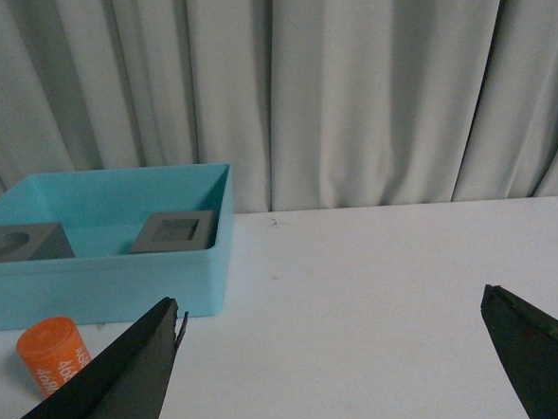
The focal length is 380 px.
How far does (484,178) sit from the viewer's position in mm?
644

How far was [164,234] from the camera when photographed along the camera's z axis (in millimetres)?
466

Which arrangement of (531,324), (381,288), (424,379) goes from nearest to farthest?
1. (531,324)
2. (424,379)
3. (381,288)

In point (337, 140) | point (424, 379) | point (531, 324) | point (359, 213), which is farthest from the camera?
point (359, 213)

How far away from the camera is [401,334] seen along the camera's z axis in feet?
1.380

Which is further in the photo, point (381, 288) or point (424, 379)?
point (381, 288)

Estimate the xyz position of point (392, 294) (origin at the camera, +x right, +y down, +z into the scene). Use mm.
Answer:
(145, 108, 477)

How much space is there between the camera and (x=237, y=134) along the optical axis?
0.586 m

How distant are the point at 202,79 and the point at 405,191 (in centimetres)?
38.5

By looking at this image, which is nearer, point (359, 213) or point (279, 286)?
point (279, 286)

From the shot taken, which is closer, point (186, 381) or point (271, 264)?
point (186, 381)

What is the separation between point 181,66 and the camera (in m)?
0.527

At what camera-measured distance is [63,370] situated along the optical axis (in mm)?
327

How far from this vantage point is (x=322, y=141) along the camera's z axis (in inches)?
23.20

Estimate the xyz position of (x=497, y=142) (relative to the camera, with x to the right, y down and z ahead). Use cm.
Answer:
(35.3, -10.8, 60.2)

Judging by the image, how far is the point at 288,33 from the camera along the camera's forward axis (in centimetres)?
49.7

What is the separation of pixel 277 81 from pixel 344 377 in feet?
1.282

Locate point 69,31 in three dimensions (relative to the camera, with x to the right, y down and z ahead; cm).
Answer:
(-26.7, -22.7, 48.4)

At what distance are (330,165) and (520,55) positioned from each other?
30.9 cm

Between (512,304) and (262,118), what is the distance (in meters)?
0.524

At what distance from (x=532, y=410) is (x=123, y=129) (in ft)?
1.961

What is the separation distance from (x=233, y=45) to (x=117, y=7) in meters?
0.152

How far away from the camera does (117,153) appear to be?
1.942 feet
